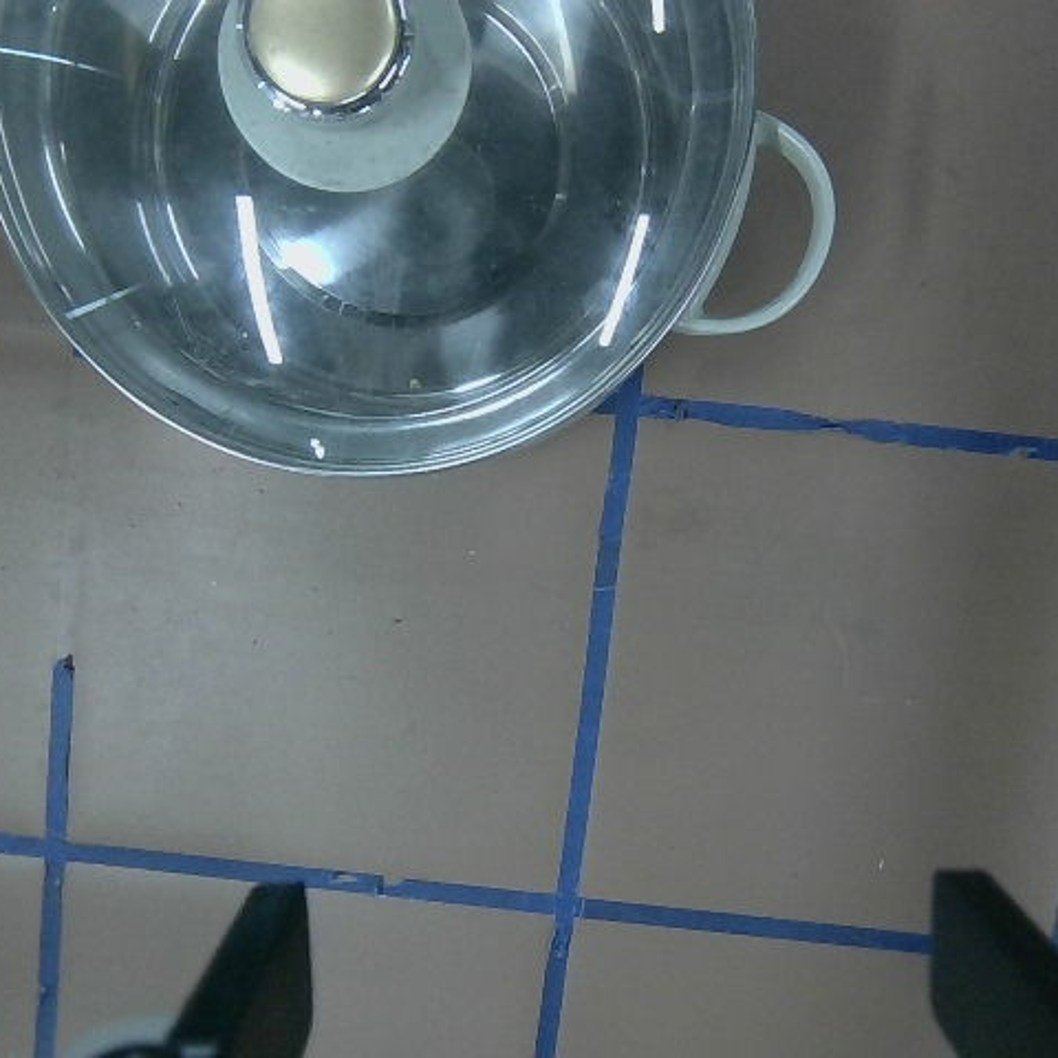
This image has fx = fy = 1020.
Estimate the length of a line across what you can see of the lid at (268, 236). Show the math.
Actual span ≈ 22.3 cm
Edges: (9, 236), (719, 236)
Span in the image = 719 − 9 = 710 px
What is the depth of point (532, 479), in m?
0.459
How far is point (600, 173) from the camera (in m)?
0.401
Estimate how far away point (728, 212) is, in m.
0.320
